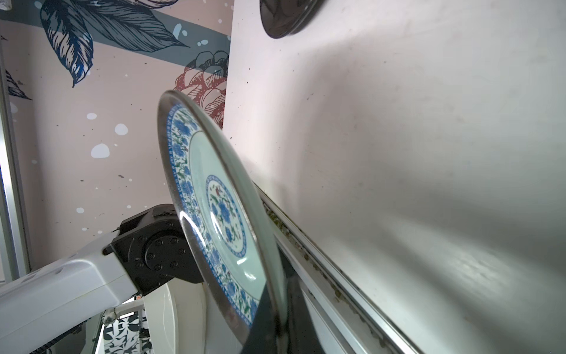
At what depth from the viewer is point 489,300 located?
3.30 inches

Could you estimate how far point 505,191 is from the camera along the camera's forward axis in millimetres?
80

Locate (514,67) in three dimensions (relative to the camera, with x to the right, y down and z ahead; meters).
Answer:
(0.092, -0.039, 0.078)

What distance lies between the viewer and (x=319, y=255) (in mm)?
180

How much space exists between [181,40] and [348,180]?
1.594 feet

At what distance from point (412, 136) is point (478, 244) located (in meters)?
0.06

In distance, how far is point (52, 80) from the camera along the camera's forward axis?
367 mm

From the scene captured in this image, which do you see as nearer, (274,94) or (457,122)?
(457,122)

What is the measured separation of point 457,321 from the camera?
0.304 ft

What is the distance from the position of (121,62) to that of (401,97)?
0.52m

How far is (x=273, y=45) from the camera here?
250 mm

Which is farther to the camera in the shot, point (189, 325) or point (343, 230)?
point (189, 325)

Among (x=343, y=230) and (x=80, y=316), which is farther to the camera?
(x=80, y=316)

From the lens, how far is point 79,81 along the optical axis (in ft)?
1.26

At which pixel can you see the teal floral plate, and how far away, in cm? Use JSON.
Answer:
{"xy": [214, 208], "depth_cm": 14.7}

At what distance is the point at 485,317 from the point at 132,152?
57.9 centimetres

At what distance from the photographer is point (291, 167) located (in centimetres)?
21.1

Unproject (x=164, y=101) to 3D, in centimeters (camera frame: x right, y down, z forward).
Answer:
(-7.0, -4.0, 11.9)
